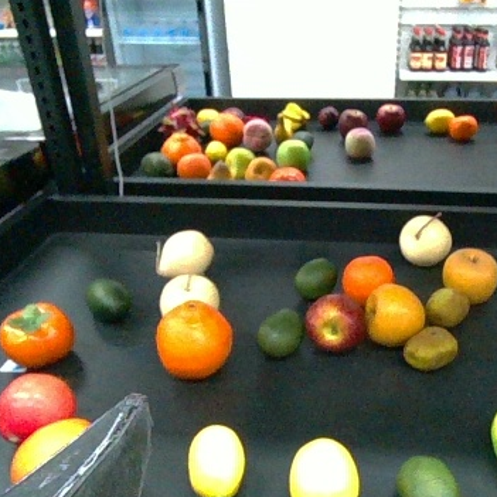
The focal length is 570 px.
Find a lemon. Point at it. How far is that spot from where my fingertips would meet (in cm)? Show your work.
Where the fingertips would meet: pixel (373, 416), depth ≈ 10.0 cm
Lemon: pixel (323, 482), depth ≈ 52.6 cm
Forward = object depth − fingertip depth = 52.6 − 10.0 = 42.6 cm
Right of the fingertips ≈ -1.3 cm
Down from the fingertips ≈ 15.7 cm
Total distance = √(forward² + right² + down²) = √(42.6² + (-1.3)² + 15.7²) = 45.4 cm
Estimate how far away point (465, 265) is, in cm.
86.6
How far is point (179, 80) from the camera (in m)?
1.97
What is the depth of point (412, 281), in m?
0.95
